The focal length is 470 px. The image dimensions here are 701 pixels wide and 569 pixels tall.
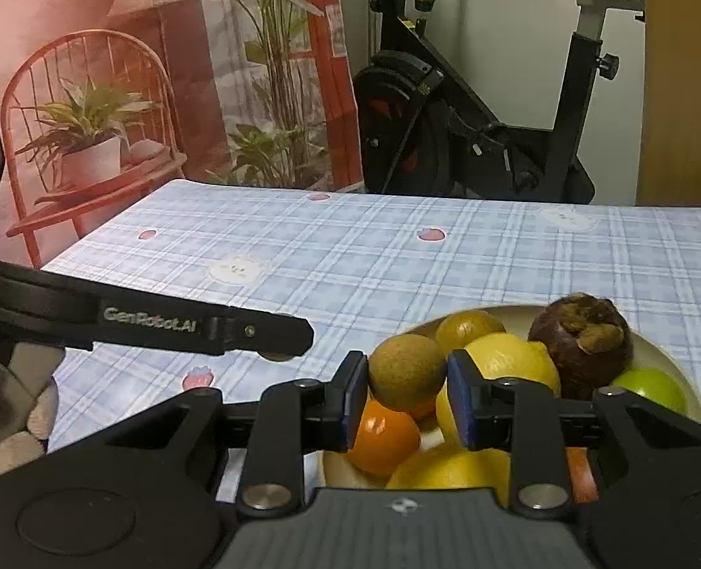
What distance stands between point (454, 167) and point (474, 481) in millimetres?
1175

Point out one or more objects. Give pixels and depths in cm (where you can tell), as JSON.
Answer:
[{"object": "dark mangosteen", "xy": [584, 338], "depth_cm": 20.7}, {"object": "exercise bike", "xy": [471, 133], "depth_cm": 87.9}, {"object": "table", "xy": [471, 259], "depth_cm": 38.9}, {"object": "lemon", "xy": [508, 360], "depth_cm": 20.0}, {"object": "green fruit", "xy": [653, 388]}]

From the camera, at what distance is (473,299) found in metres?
0.342

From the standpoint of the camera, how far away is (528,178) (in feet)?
3.377

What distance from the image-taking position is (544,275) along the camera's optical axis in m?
0.352

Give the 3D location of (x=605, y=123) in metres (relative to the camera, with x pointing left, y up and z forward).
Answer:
(-0.657, 0.413, 1.053)

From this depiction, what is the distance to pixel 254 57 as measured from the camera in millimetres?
1019

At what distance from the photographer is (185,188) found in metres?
0.688

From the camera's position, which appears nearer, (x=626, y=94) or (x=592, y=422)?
(x=592, y=422)

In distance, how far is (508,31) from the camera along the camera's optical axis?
1152mm

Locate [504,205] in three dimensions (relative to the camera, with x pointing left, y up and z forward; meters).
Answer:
(-0.159, 0.081, 0.468)

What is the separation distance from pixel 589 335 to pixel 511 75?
48.82 inches

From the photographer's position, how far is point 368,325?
0.338m

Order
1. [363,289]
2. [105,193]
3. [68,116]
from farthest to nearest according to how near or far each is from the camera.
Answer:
[105,193]
[68,116]
[363,289]

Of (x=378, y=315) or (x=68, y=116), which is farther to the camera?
(x=68, y=116)

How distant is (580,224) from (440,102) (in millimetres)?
835

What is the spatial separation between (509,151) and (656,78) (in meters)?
0.537

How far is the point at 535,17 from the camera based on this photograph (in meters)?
1.063
